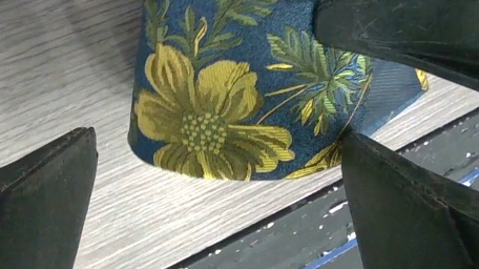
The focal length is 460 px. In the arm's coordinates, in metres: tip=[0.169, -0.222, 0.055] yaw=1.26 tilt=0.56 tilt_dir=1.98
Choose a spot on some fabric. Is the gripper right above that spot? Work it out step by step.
Fabric: pixel (251, 96)
Spot straight below the gripper: (217, 137)
Error right in the picture ≈ 0.004 m
Error up in the picture ≈ 0.022 m
Picture right, in the arm's axes = (cos(yaw), sin(yaw)) = (cos(1.26), sin(1.26)) = (0.306, 0.952)
Picture up, in the arm's axes = (-sin(yaw), cos(yaw)) = (-0.952, 0.306)
Move = error right × picture right + error up × picture up = 0.004 × (0.306, 0.952) + 0.022 × (-0.952, 0.306) = (-0.020, 0.011) m
New position = tip + move = (0.169, -0.222) + (-0.020, 0.011) = (0.149, -0.211) m
Distance to move = √((-0.020)² + 0.011²) = 0.023 m
Lined up (within 0.02 m)? 0.023 ≥ 0.02, so no
